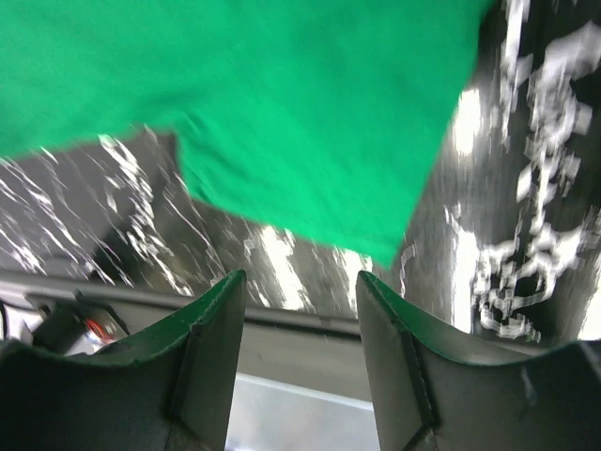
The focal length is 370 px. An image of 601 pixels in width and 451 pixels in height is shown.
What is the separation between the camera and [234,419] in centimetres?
65.0

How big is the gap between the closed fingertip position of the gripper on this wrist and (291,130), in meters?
0.119

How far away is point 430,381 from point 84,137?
33.5 cm

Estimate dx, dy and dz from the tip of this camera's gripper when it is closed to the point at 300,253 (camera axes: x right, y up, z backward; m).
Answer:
(-0.002, -0.001, -0.162)

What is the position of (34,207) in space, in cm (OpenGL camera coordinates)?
(-30.8, 2.5, -41.5)

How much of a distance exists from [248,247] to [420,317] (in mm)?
248

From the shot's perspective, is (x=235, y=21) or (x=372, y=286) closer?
(x=372, y=286)

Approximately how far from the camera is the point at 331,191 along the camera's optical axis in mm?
256

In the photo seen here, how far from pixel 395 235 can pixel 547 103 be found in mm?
119

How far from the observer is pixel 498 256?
246mm

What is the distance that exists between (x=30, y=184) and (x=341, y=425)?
48.3 centimetres

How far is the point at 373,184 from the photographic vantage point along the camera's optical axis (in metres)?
0.241

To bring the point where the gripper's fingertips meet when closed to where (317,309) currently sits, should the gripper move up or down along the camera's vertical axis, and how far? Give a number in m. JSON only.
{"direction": "down", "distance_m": 0.058}

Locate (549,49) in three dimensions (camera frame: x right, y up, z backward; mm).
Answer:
(112, 82, -165)

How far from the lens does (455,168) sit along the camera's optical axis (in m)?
0.217

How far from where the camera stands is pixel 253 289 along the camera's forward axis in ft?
1.215

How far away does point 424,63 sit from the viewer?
18.4 cm

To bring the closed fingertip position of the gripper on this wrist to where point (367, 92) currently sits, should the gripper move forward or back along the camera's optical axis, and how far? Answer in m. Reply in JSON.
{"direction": "forward", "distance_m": 0.055}

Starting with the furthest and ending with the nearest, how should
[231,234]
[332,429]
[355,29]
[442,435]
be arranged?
[332,429]
[231,234]
[355,29]
[442,435]

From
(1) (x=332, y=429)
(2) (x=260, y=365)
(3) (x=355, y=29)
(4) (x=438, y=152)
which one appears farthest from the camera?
(1) (x=332, y=429)

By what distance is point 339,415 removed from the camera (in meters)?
0.486

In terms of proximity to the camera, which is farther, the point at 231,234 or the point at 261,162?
the point at 231,234

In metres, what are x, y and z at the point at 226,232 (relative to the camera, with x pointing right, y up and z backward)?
(-0.069, -0.003, -0.327)

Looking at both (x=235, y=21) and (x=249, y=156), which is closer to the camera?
(x=235, y=21)

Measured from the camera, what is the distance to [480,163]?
0.210 metres

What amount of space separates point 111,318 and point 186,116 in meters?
0.395

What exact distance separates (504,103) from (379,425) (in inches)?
6.49
